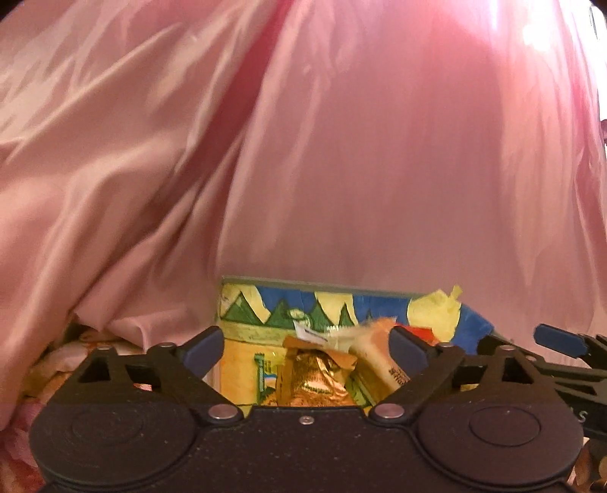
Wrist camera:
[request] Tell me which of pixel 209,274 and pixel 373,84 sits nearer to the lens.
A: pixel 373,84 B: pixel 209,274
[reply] A
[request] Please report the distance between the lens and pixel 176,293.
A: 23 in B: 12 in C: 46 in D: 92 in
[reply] B
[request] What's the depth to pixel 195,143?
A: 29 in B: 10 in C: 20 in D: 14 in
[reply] B
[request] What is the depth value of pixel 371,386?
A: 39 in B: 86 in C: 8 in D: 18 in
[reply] C
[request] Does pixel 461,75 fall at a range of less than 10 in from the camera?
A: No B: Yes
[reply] A
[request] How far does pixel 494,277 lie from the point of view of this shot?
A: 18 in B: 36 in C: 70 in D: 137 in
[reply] A
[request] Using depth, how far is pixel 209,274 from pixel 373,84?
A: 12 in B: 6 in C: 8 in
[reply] A
